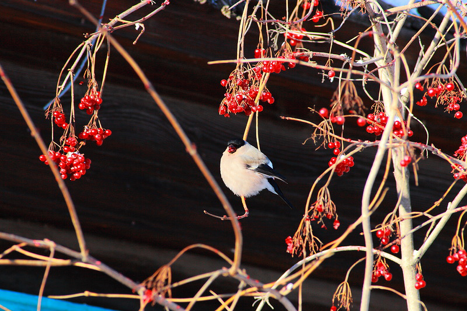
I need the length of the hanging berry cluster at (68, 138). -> It's about 12.7 centimetres long.
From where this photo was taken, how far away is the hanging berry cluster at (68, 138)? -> I'd say 82.9 centimetres.
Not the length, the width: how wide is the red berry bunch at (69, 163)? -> Around 6.2 centimetres, I'd say.
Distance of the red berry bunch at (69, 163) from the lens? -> 85.5 centimetres, roughly.
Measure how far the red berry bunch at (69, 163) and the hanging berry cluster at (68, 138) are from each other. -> Roughly 4.1 centimetres in a straight line.
